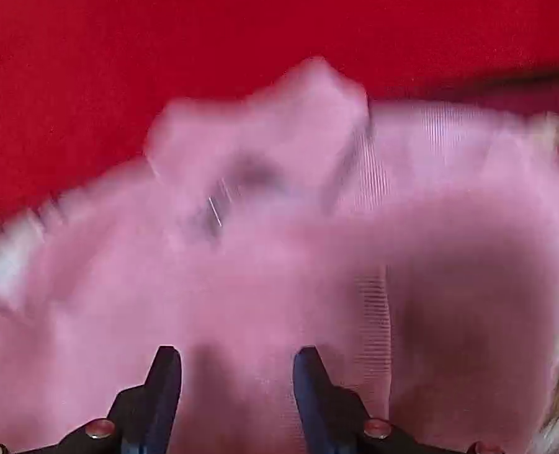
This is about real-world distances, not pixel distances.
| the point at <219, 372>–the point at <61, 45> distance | 18.9 in |
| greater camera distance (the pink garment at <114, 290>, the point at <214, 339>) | The pink garment at <114, 290> |
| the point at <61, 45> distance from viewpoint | 16.0 in |
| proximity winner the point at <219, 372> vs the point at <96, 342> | The point at <219, 372> |
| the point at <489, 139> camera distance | 6.8 in |
